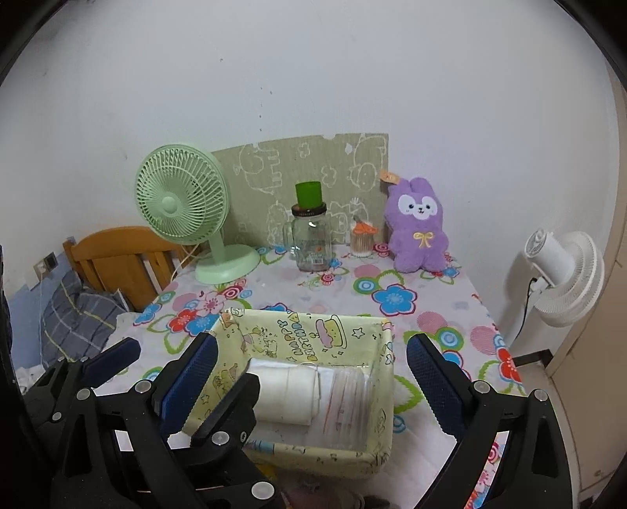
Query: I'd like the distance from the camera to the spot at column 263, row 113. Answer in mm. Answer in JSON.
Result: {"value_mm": 484}
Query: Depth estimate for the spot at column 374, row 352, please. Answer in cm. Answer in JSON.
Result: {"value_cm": 25.6}
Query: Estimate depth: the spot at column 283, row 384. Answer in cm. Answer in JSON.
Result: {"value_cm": 25.3}
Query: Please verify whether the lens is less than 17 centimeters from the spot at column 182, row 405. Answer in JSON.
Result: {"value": true}
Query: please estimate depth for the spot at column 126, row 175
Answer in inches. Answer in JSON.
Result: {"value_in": 23.1}
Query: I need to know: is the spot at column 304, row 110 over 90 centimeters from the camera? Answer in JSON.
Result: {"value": false}
